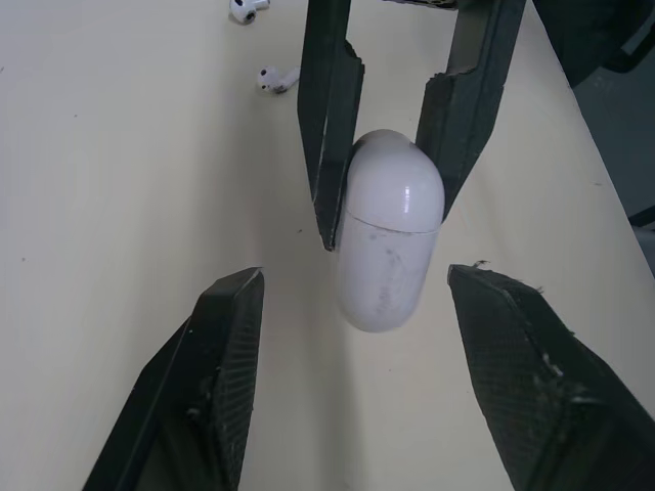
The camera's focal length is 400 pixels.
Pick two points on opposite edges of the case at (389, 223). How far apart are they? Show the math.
Actual span ≈ 4.8 cm
Edges: (370, 331), (405, 137)
Span in the image = √((405 - 370)² + (331 - 137)²) = 197 px
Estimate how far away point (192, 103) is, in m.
0.237
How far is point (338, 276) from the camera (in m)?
0.097
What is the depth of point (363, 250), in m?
0.087
